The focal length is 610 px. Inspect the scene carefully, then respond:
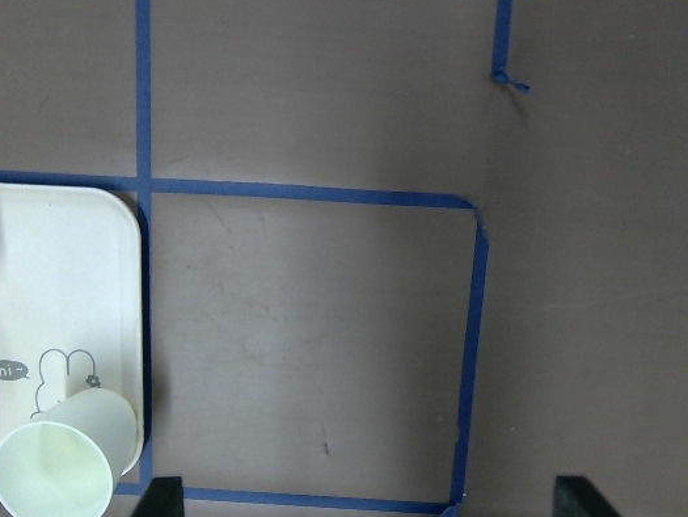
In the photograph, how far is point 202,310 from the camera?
44.3 cm

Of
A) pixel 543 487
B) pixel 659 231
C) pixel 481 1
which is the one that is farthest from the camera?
pixel 543 487

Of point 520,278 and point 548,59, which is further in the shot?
point 520,278

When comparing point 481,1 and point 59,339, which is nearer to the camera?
point 481,1

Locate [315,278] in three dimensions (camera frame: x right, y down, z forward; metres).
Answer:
(-0.021, 0.015, 0.439)

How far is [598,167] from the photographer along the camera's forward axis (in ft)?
1.397

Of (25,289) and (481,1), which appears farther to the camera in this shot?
(25,289)

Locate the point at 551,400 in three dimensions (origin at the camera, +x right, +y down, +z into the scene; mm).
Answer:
(154, 106, 456)

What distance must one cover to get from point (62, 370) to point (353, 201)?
25.2 centimetres

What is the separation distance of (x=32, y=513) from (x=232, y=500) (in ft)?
0.473

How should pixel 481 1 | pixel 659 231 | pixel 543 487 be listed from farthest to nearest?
pixel 543 487 → pixel 659 231 → pixel 481 1

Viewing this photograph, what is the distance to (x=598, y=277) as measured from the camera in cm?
44.0

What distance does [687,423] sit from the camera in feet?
1.508

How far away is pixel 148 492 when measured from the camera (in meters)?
0.134

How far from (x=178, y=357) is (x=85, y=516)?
121 millimetres

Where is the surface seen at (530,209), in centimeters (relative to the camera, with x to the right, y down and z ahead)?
(13.0, -3.4, 43.1)

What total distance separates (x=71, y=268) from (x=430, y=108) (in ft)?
0.915

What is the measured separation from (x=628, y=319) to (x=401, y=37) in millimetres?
257

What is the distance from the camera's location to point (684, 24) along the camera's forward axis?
410 millimetres

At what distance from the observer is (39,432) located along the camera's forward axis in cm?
42.4

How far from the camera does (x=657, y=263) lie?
438 mm

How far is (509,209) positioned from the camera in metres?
0.431

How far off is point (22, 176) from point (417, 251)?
0.934ft
